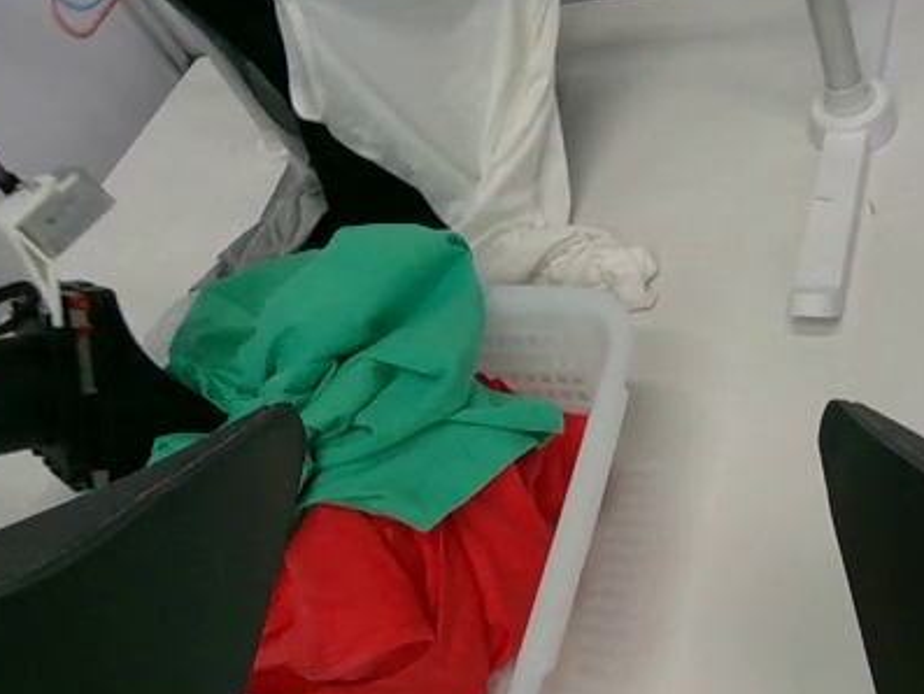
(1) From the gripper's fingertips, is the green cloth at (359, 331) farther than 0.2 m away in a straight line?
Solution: Yes
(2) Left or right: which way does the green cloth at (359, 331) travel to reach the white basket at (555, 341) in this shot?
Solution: Right
